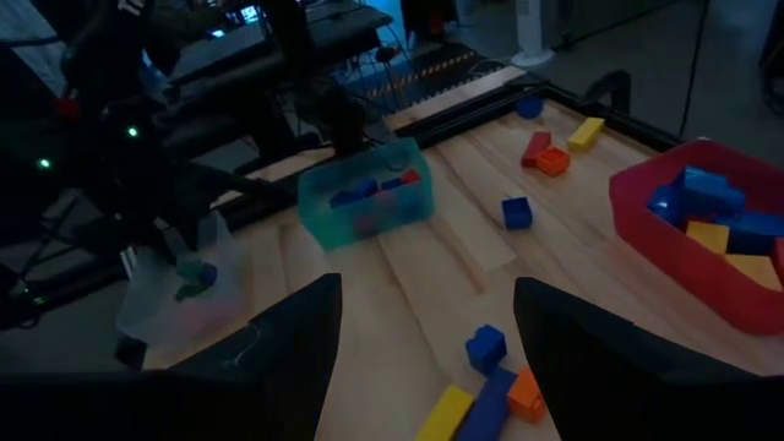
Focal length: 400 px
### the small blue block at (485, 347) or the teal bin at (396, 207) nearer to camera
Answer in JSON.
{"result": "small blue block"}

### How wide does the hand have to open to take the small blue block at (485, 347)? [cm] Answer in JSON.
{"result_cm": 4.0}

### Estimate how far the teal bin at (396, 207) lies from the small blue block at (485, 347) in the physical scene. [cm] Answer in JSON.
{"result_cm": 24.2}

